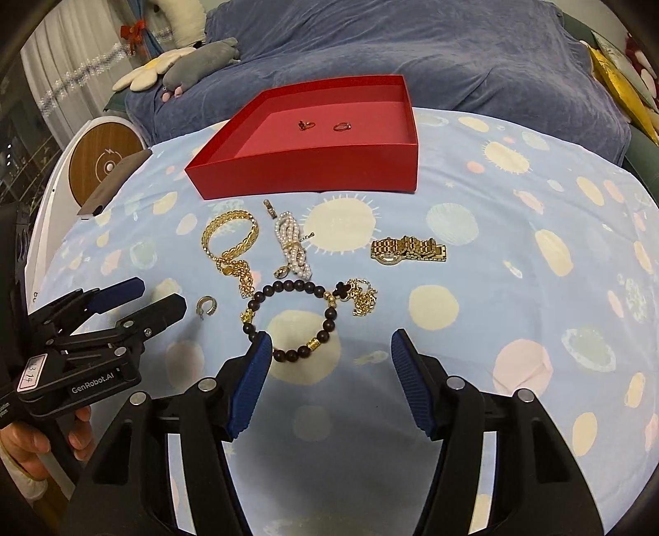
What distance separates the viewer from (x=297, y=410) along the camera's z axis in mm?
134

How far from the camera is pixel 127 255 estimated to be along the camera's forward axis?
0.246 m

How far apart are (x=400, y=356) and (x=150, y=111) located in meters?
1.414

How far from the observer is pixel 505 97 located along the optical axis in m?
0.496

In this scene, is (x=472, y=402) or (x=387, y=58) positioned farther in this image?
(x=387, y=58)

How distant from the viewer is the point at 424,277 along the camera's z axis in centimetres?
17.0

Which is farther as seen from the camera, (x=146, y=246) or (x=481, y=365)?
(x=146, y=246)

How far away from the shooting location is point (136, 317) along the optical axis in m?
0.114

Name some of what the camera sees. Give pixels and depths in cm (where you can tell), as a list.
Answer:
- gold watch (407, 249): 18.2 cm
- gold bracelet (230, 239)
- gold chain (361, 299)
- pearl strand (292, 243)
- dark bead bracelet (290, 320)
- red box (313, 177): 22.0 cm

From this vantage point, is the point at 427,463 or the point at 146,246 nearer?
the point at 427,463

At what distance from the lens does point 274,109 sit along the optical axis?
0.380m

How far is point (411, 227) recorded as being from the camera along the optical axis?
0.195m

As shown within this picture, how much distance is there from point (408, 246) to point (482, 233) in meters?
0.067

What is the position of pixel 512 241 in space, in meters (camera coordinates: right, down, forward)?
(0.151, -0.021, 0.170)

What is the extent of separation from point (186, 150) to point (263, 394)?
435 millimetres

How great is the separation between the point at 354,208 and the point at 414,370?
0.524 ft

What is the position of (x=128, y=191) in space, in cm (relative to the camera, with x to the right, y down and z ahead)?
(-38.3, -14.4, 35.3)

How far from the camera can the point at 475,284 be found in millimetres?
159
